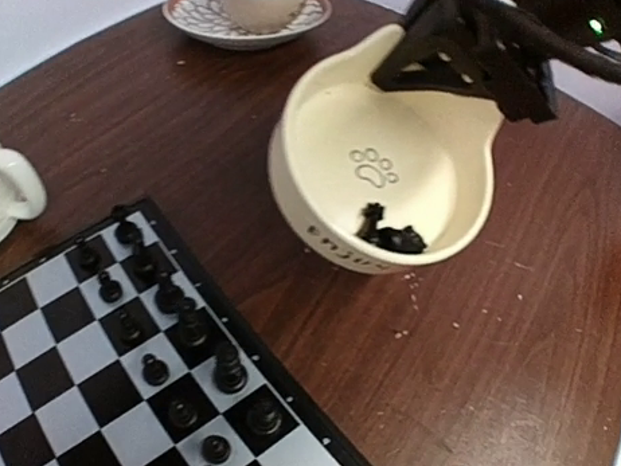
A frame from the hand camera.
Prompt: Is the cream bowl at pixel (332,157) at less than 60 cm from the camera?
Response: yep

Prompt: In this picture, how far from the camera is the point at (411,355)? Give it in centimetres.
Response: roughly 28.4 cm

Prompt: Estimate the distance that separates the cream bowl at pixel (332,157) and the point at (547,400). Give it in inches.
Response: roughly 8.6 in

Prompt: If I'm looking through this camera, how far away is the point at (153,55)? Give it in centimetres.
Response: roughly 48.6 cm

